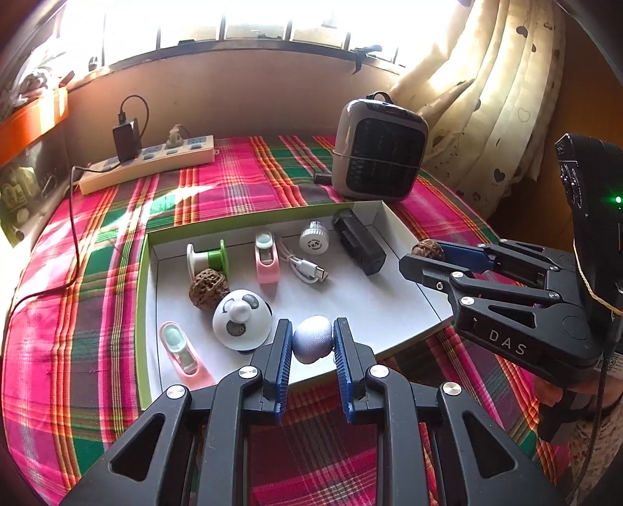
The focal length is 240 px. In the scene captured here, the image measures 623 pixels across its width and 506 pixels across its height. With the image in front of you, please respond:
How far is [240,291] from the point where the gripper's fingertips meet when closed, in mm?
64

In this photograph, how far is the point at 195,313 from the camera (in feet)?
0.55

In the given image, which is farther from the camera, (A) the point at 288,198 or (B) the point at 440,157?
(B) the point at 440,157

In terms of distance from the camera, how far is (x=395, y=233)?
0.784ft

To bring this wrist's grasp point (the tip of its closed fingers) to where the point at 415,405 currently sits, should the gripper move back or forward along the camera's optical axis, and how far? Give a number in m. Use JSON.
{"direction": "back", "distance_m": 0.071}

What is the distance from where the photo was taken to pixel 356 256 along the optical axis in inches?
8.73

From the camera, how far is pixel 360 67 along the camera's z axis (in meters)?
0.40

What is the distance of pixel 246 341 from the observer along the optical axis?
5.84 inches

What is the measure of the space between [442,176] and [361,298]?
2.103 ft

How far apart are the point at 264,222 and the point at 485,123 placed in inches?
28.44

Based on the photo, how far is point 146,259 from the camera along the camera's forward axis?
0.530ft

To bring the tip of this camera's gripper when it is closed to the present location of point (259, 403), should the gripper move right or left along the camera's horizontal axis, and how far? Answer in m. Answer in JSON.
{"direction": "left", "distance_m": 0.017}

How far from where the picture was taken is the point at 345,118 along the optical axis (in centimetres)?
23.7

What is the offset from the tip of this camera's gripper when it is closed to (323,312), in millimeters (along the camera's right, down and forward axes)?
(10, 3, 58)

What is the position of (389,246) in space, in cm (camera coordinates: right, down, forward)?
(8.5, -2.0, 25.2)

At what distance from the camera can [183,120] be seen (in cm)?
38.9

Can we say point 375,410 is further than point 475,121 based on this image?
No

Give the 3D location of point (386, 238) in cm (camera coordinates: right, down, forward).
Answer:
(8.2, -2.8, 25.4)

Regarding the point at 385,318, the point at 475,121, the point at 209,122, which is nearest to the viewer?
the point at 385,318

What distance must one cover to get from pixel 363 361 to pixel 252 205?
0.755 feet

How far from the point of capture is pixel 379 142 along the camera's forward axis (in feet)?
0.81

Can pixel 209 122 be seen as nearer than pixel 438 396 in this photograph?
No

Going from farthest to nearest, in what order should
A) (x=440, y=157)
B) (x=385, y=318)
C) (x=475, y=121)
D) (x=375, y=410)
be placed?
(x=440, y=157), (x=475, y=121), (x=385, y=318), (x=375, y=410)

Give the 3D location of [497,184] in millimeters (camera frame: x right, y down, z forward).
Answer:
(674, -290, 640)

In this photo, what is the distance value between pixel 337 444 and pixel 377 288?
13.6cm

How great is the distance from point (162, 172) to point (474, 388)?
480 millimetres

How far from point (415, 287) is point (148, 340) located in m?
0.23
